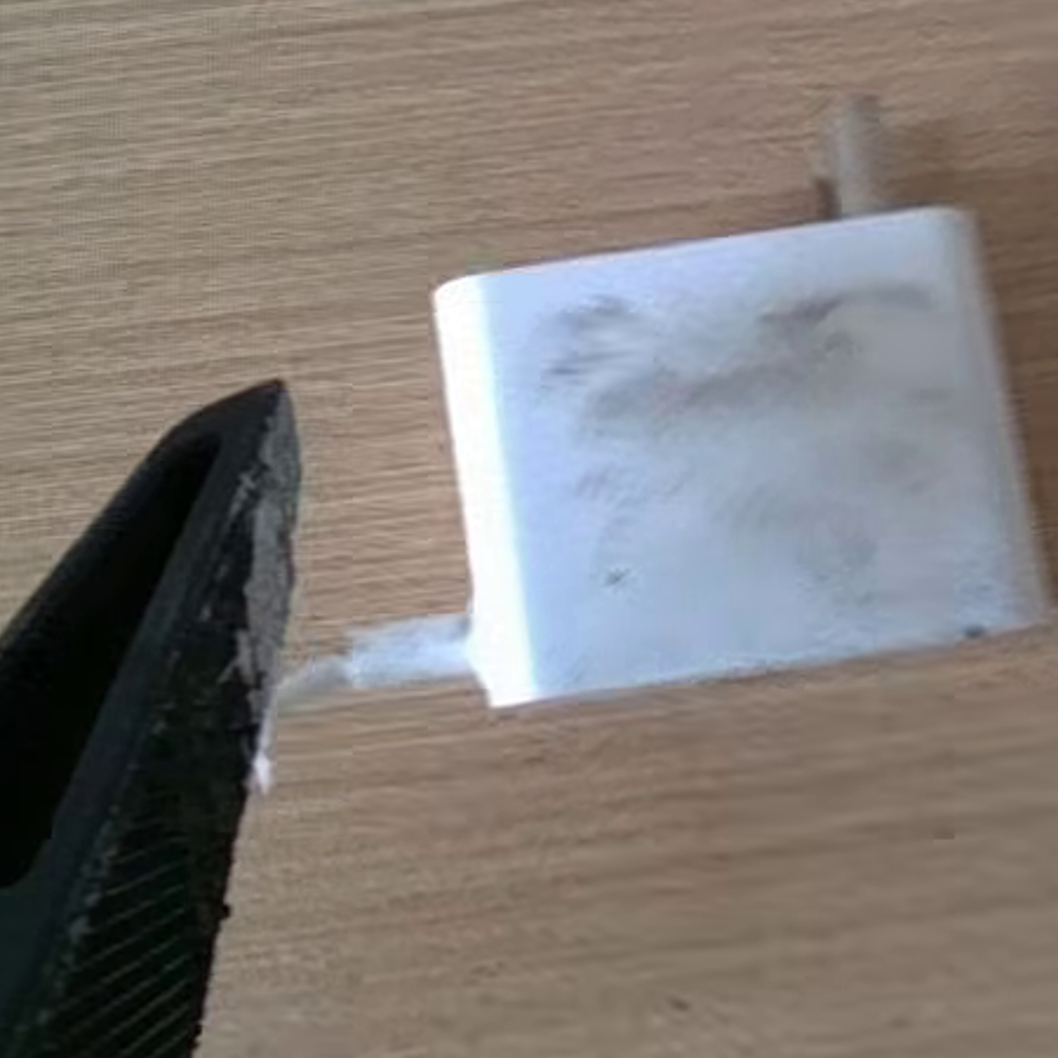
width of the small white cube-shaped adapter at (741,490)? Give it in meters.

0.059

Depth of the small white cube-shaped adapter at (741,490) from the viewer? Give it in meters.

0.160

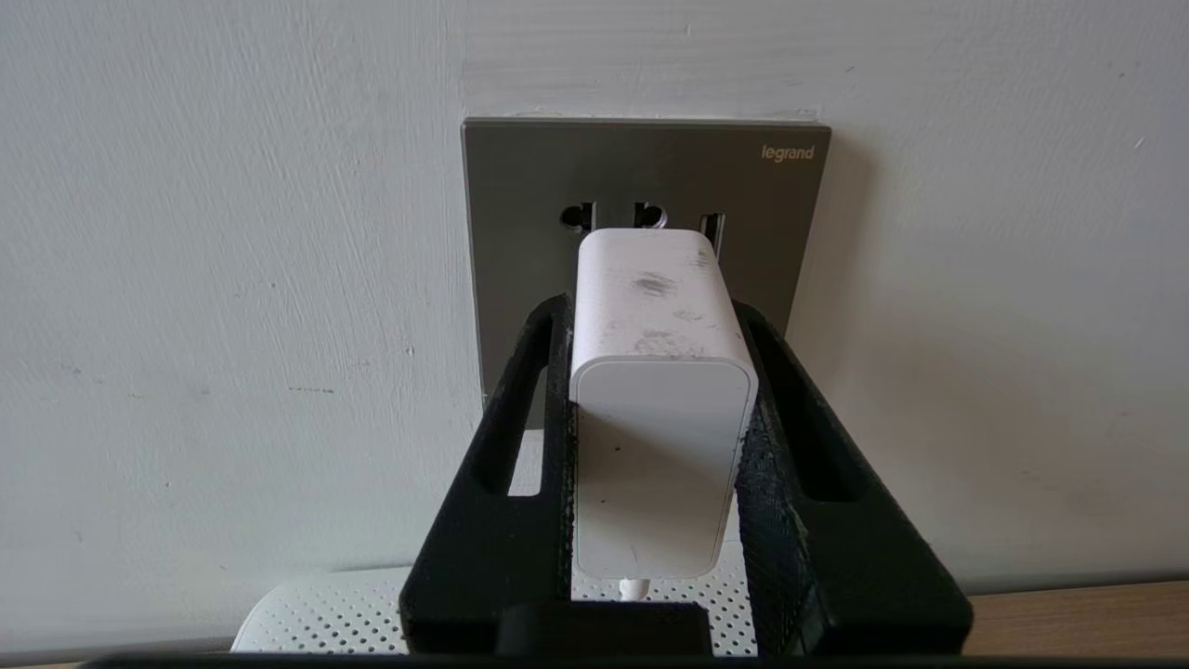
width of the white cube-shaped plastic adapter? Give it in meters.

0.029

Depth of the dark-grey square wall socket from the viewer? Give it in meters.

0.143

